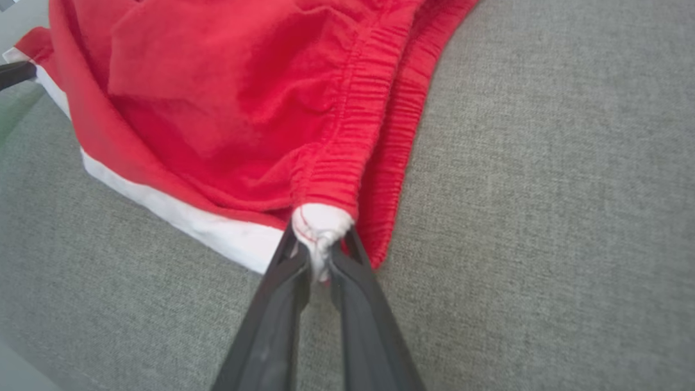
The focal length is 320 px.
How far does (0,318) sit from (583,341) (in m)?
0.235

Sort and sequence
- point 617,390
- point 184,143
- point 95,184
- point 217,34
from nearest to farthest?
point 617,390 < point 217,34 < point 184,143 < point 95,184

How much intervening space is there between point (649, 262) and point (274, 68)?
0.440 feet

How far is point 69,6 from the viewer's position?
149 mm

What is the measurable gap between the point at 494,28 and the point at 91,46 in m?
0.192

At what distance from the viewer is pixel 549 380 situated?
0.275 ft

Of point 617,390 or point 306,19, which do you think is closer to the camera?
point 617,390

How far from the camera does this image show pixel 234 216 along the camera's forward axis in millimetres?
123

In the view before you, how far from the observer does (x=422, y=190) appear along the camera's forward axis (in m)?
0.118

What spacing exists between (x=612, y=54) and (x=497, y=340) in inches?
5.10

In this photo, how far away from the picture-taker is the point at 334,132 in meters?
0.115

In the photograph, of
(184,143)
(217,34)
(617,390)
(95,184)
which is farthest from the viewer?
(95,184)

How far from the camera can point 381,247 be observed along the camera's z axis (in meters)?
0.109

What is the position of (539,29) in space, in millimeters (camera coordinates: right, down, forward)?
(88, -76, 149)

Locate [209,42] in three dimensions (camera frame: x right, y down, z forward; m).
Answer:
(-0.047, -0.052, 0.105)

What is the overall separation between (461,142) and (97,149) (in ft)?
0.519

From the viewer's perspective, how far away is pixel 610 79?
12.8 cm

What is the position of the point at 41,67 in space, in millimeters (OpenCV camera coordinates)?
(-201, -85, 191)

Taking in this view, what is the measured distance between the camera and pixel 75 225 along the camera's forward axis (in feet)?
0.486

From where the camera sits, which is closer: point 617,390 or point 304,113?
point 617,390

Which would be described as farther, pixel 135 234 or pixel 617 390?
pixel 135 234

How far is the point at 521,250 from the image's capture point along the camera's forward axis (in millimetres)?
101

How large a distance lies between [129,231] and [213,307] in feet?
0.204
